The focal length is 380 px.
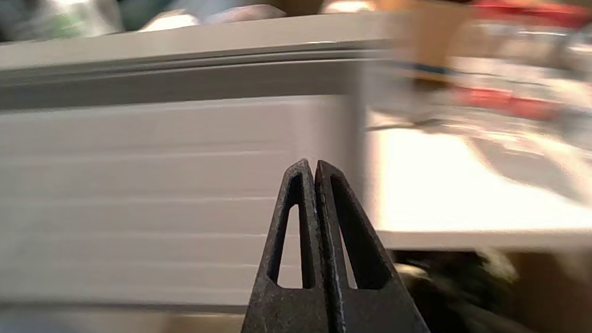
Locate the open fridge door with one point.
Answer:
(126,201)

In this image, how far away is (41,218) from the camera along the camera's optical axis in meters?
0.38

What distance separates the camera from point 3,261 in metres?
0.43

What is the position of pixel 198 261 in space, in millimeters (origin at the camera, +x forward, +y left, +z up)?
(414, 109, -105)

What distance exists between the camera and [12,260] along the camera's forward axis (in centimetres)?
42.9

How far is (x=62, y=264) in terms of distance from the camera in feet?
1.42

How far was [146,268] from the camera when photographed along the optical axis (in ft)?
1.42

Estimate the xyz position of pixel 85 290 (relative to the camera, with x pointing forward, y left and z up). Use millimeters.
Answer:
(471, 271, -160)

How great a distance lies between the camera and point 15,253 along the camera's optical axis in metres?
0.42

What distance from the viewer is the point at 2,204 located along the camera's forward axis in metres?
0.36

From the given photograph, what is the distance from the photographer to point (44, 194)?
348 mm
